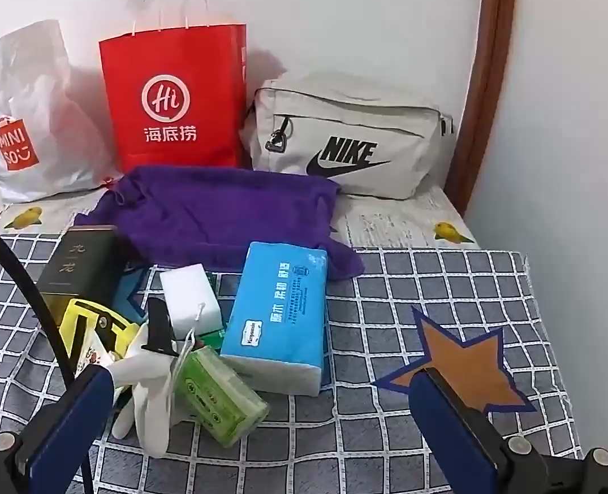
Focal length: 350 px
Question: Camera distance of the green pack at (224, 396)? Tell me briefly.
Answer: The distance between the lens and the green pack at (224, 396) is 248mm.

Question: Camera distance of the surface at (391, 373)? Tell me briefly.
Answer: The distance between the lens and the surface at (391, 373) is 334mm.

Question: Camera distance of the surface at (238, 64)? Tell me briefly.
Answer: The distance between the lens and the surface at (238, 64) is 521mm.

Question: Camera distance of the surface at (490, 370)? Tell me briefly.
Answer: The distance between the lens and the surface at (490, 370) is 343mm.

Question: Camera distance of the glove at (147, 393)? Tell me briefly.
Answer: The distance between the lens and the glove at (147, 393) is 244mm.

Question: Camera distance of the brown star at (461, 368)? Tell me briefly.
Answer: The distance between the lens and the brown star at (461, 368) is 347mm.

